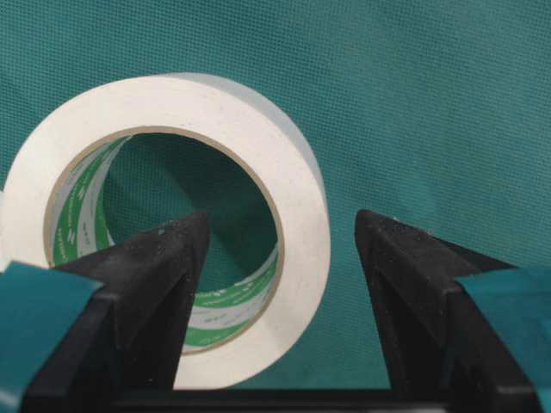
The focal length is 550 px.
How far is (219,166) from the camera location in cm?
20.6

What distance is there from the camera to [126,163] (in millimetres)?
208

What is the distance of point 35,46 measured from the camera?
0.20 m

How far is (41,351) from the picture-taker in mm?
71

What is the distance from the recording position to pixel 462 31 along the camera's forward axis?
0.632 ft

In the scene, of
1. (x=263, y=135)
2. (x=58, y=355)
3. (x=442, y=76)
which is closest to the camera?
(x=58, y=355)

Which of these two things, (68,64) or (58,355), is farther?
(68,64)

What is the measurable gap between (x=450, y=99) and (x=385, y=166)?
0.03 metres

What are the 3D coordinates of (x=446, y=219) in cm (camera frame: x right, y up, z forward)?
(6.7, -0.6, 20.3)

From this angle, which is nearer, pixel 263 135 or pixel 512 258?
pixel 263 135

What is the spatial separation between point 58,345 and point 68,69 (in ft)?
0.51

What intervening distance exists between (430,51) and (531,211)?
0.07 metres

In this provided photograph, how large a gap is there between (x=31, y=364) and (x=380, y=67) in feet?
0.53

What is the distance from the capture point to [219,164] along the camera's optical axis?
20.6 centimetres

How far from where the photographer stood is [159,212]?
0.21m

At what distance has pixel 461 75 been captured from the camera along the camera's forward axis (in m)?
0.20

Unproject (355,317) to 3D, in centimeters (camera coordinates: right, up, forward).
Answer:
(3.6, -4.5, 21.7)

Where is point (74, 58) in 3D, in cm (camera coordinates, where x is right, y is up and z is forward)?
(-7.1, 5.3, 20.2)

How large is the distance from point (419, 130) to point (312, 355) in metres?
0.10

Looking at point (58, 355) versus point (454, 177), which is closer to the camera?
point (58, 355)

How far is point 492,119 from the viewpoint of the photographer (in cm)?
19.7

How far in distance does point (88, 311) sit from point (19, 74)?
154 millimetres

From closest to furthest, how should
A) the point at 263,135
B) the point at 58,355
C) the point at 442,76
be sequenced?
1. the point at 58,355
2. the point at 263,135
3. the point at 442,76
